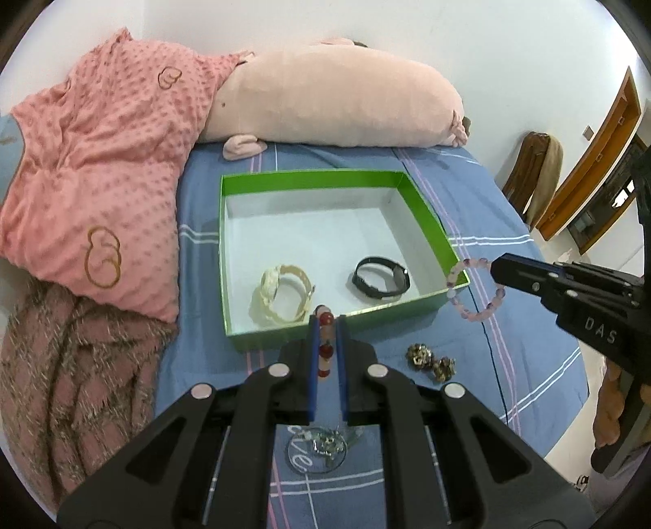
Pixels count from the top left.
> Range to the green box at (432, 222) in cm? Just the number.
32.5
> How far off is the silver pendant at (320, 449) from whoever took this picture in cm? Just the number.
20.6
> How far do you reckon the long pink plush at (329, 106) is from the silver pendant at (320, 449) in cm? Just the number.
52.5
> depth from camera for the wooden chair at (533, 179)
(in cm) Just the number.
93.1
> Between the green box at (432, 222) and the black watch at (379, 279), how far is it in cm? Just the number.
10.9
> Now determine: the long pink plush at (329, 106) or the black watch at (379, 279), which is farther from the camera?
long pink plush
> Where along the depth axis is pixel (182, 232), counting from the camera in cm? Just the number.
30.3
